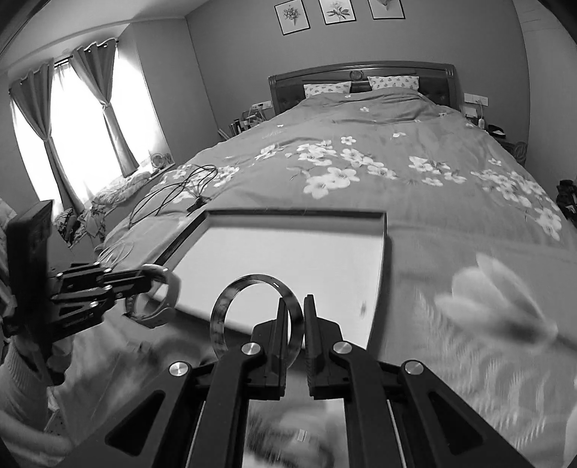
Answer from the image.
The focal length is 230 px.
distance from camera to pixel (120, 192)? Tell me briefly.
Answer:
Roughly 177.6 cm.
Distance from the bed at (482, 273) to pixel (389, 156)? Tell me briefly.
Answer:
Looks like 63.5 cm.
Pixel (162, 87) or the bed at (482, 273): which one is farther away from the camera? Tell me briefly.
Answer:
Pixel (162, 87) lies farther out.
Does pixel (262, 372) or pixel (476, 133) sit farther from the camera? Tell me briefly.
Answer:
The more distant is pixel (476, 133).
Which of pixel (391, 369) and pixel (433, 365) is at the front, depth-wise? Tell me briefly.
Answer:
Pixel (391, 369), it seems.
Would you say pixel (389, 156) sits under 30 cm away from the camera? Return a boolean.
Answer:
false
